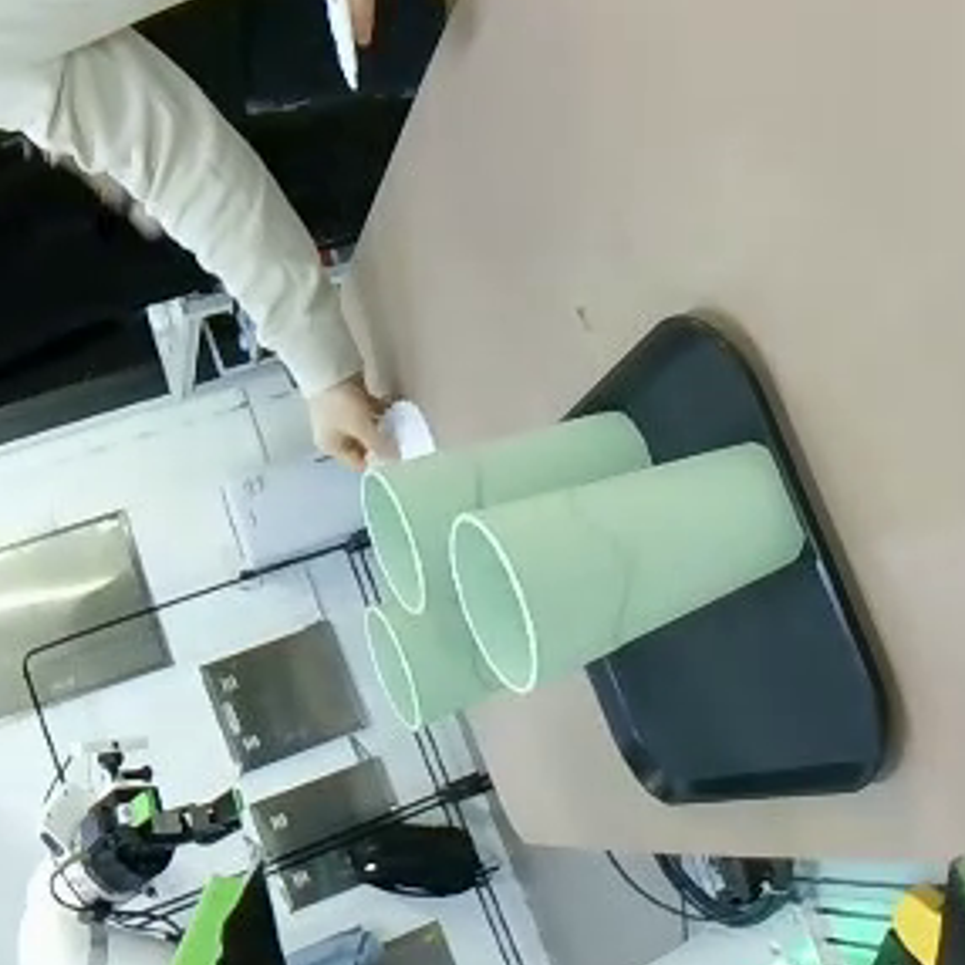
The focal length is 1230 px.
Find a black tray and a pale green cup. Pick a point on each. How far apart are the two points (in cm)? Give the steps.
Black tray: at (757, 696), depth ≈ 69.7 cm
Pale green cup: at (568, 575), depth ≈ 53.2 cm
Difference across the image ≈ 12.9 cm
Depth difference = 69.7 − 53.2 = 16.5 cm
Distance = √(difference across the image² + depth difference²) = √(12.9² + 16.5²) = 20.9 cm
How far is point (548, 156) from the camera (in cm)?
71.3
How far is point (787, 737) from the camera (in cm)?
68.0
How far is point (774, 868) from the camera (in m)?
1.057
